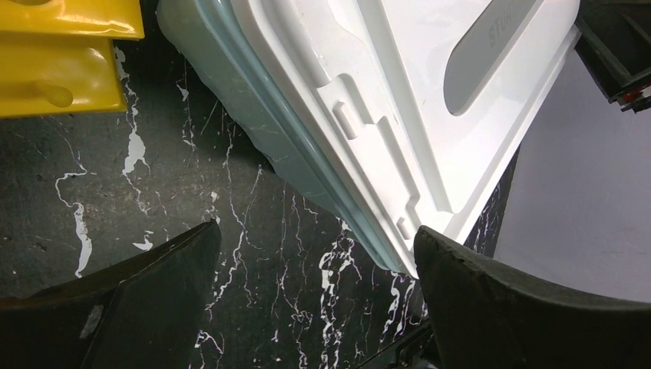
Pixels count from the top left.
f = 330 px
<question>Which is further into the scene, pixel (395, 353) or pixel (533, 266)? Reply in plain English.</question>
<answer>That would be pixel (533, 266).</answer>
<question>Pixel (548, 284) to pixel (550, 149), how far, in centimetres? Reply in plain English.</question>
<answer>roughly 72.4 cm</answer>
<question>How much distance separates the camera from pixel (293, 321), in centimetres? Reply in plain English.</question>
<answer>That's 37.4 cm.</answer>
<question>Straight-line distance, pixel (293, 321) to pixel (533, 266), in centimetres? Reply in plain English.</question>
<answer>Around 61.4 cm, point to point.</answer>
<question>If I'm looking through this camera, how far away is pixel (550, 149), in centimetres? Reply in plain English.</question>
<answer>About 66.8 cm from the camera.</answer>
<question>Can you tell how far pixel (548, 284) is from the camera, in centimetres? Reply in plain English.</question>
<answer>8.2 cm, roughly.</answer>
<question>Quick one: pixel (628, 38) or pixel (342, 181), which is farther out from the camera? Reply in plain English.</question>
<answer>Pixel (628, 38) is the more distant one.</answer>
<question>Distance of pixel (395, 353) relative to pixel (342, 181), in centimetres? Reply in plain English.</question>
<answer>I get 52.7 cm.</answer>
